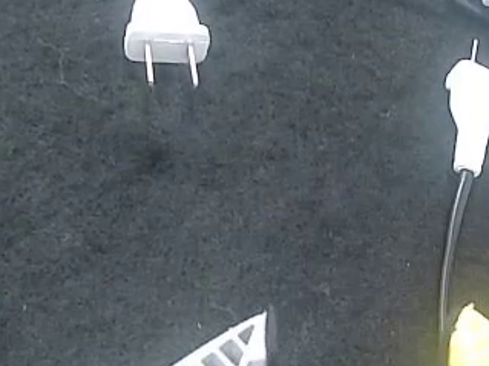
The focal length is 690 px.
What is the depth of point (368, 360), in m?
0.194
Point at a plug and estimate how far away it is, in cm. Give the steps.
Location: (164, 31)
Opposite edges: (132, 11), (206, 27)
Apparent span = sqrt((206 - 132)**2 + (27 - 11)**2) = 76 px
Physical span ~ 2.1 cm
Depth = focal length * physical span / apparent span = 690 * 2.1 / 76 = 19.1 cm
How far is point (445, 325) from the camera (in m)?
0.205
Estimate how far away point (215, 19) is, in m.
0.221
